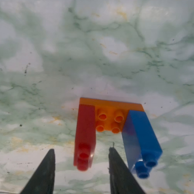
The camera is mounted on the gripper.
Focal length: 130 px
gripper approach offset of the blue plastic brick at column 140, row 136 (metres):
0.01
gripper approach offset of the flat orange studded plate at column 110, row 104 (metres):
0.04
Euclidean distance to the upright red plastic brick at column 85, row 130 from fingertips (metres):
0.02
the blue plastic brick at column 140, row 136 offset left or right of the jaws (metres; positive means right):
0.04
vertical error from the tool axis to the blue plastic brick at column 140, row 136, wrist view (metres; count down as positive):
-0.01
the flat orange studded plate at column 110, row 104 horizontal side vs hand:
right
